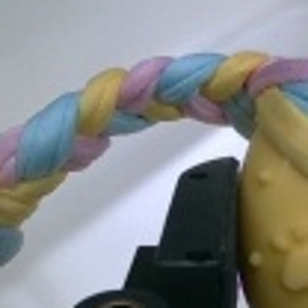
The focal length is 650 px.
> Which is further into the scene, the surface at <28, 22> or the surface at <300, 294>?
the surface at <28, 22>
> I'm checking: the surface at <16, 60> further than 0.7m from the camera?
nope
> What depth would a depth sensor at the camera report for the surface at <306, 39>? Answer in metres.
0.349m
